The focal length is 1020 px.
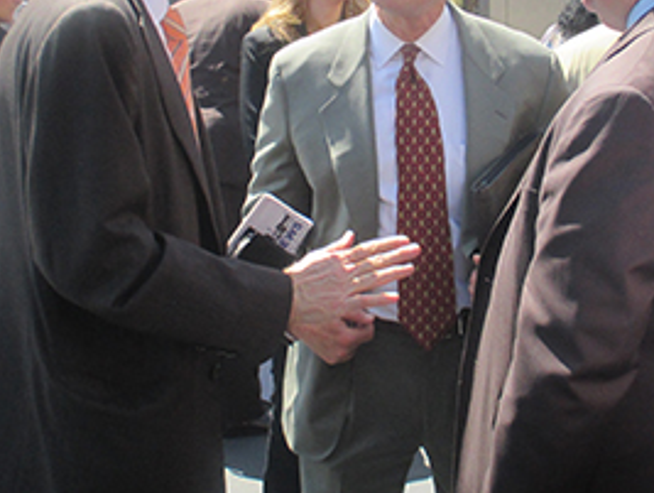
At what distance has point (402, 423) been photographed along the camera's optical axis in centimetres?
239

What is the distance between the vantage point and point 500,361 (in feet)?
5.66

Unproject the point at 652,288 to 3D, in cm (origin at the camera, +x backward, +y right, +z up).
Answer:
(-149, 48, -6)

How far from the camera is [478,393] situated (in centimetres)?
182

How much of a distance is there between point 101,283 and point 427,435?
104 cm

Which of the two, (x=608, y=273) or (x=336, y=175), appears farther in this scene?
(x=336, y=175)

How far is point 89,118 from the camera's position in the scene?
5.33 ft

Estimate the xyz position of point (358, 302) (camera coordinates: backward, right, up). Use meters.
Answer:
(-1.96, 0.06, -0.10)

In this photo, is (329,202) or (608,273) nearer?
(608,273)

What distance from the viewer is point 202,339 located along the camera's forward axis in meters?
1.76

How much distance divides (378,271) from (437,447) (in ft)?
1.98

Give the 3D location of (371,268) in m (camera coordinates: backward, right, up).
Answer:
(-1.98, 0.09, -0.04)

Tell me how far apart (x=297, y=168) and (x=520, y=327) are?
107cm

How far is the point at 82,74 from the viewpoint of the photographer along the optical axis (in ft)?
5.32

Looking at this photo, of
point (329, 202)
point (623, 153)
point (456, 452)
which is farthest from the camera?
point (329, 202)

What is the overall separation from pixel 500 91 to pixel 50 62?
118 centimetres

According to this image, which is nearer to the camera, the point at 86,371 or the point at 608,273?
the point at 608,273

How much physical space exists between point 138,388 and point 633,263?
0.86 m

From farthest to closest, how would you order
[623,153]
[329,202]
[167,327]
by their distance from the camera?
1. [329,202]
2. [167,327]
3. [623,153]

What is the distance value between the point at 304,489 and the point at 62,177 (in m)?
1.18

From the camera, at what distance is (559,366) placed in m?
1.50

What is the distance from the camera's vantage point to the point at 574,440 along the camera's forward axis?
5.03 ft

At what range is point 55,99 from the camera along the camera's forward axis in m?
1.63
